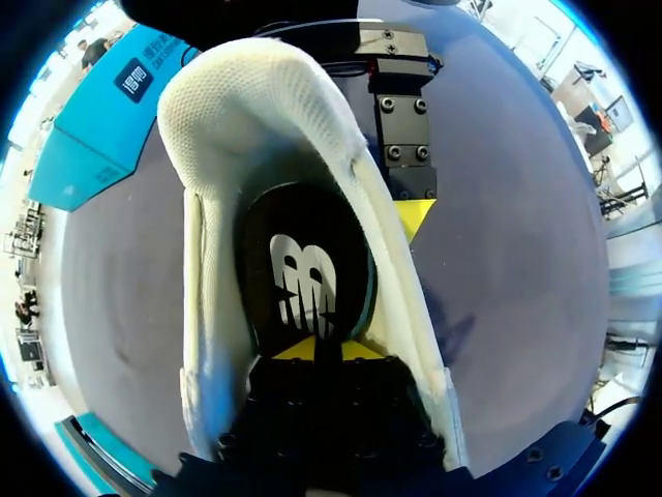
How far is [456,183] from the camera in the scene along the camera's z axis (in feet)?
0.457

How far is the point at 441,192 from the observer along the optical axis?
13.9 centimetres

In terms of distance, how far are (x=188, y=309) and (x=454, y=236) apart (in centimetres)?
15.5

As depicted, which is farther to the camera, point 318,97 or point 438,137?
point 438,137

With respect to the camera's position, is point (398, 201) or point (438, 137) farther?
point (438, 137)

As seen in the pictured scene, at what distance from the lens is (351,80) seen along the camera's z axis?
0.521ft

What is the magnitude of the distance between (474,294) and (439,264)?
3.6 centimetres

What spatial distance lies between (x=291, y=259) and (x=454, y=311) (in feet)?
0.370

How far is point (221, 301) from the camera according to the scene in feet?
0.226

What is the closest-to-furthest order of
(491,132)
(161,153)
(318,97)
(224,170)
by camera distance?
(318,97) → (224,170) → (491,132) → (161,153)

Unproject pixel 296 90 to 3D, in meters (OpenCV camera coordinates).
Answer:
(-0.007, -0.034, 0.037)

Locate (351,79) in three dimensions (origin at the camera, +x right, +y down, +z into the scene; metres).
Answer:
(0.021, -0.166, 0.159)

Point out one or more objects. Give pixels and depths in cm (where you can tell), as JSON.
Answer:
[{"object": "black insole", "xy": [306, 249], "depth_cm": 9.6}, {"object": "shoe", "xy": [269, 114]}]

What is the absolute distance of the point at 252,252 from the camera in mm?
95

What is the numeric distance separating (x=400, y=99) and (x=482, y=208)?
0.115 metres

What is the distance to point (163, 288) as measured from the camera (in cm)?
14.5

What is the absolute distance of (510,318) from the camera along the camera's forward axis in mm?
122

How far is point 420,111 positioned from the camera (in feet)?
0.225
